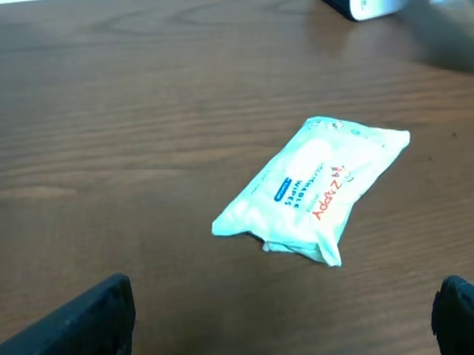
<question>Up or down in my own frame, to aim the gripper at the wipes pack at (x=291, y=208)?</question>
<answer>The gripper should go down.</answer>
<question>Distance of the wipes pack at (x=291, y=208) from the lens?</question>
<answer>Roughly 9.6 in from the viewpoint.</answer>
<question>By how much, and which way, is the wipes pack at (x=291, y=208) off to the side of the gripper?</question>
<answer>0.3 in right, more or less.</answer>
